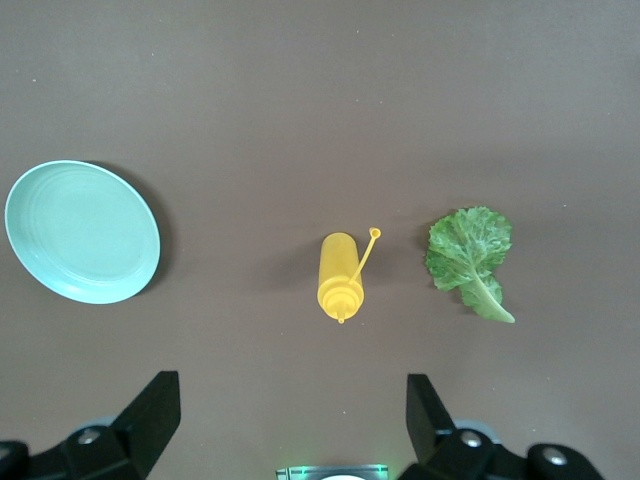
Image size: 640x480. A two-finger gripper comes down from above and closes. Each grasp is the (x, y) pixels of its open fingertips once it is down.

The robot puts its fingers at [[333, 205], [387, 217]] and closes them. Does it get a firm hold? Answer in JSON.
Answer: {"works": false, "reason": "slips"}

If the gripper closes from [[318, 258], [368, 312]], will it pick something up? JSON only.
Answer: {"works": true}

